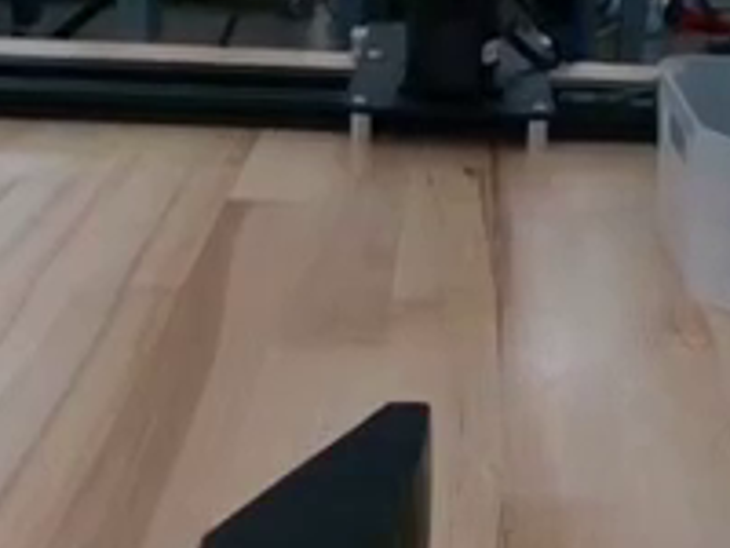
### Which has more distance from the camera: point (x=268, y=213) or point (x=574, y=465)?
point (x=268, y=213)

### Find the distance between point (x=629, y=188) and the camera.
about 651 millimetres

### What's the as-the-crow-flies distance from point (x=337, y=173) to point (x=421, y=195)?
about 53 millimetres

### Does point (x=242, y=12) or point (x=498, y=378) sit farther from the camera?
point (x=242, y=12)

### Point (x=337, y=173) is how far from the camera?
about 657 millimetres

### Depth reading at point (x=421, y=195)?
about 632 millimetres

